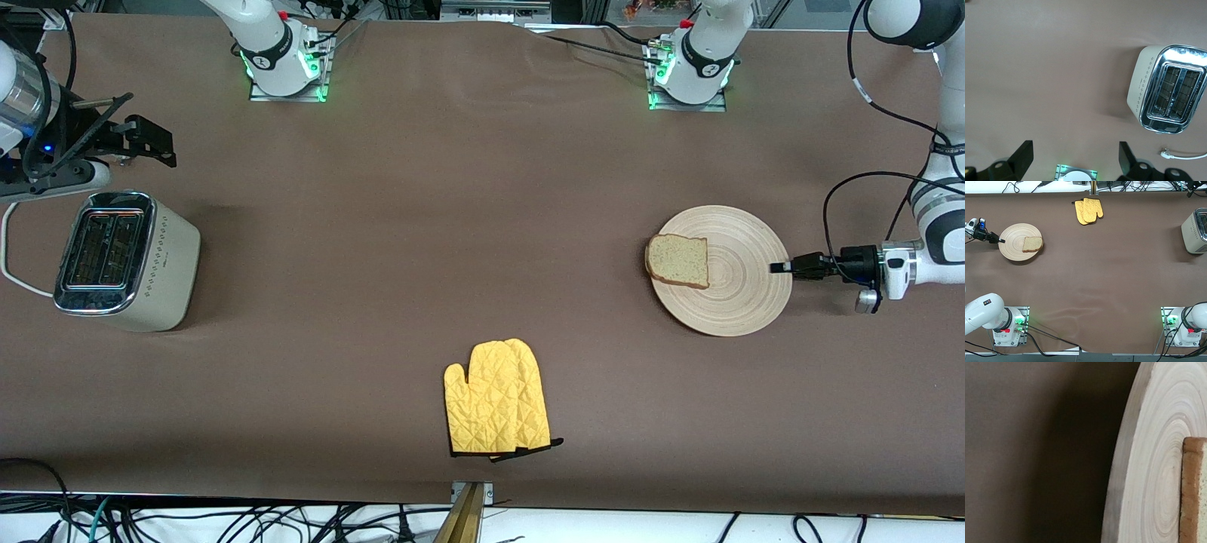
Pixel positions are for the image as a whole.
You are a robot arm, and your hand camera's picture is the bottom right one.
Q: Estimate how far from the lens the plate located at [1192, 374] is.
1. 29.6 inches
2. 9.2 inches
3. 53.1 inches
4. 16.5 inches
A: 2
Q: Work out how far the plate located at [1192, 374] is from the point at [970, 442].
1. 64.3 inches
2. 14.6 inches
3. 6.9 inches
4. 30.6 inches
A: 3
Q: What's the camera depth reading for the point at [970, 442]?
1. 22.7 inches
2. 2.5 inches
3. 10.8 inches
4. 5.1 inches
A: 4
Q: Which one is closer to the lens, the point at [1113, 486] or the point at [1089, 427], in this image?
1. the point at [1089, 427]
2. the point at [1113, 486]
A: 2
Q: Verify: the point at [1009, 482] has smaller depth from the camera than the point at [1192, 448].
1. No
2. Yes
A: 2
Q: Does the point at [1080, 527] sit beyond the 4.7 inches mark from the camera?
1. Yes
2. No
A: 1
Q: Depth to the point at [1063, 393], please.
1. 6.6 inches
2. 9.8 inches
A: 1
